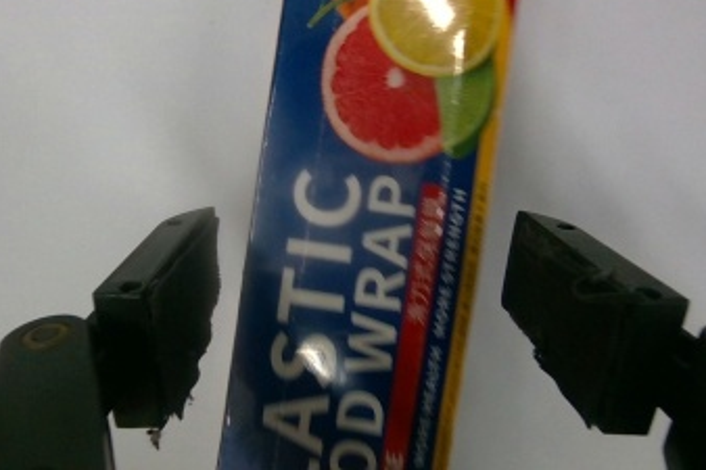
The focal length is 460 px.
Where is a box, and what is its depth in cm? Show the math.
Position in the image: (393, 61)
Edges: (256, 203), (481, 235)
Size in the image = √((481 − 256)² + (235 − 203)²) = 227 px
Actual size ≈ 4.8 cm
Distance = focal length × actual size ÷ size in the image = 460 × 4.8 ÷ 227 = 9.7 cm
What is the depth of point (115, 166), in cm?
14.7
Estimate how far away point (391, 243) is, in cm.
9.5
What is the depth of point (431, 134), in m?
0.09
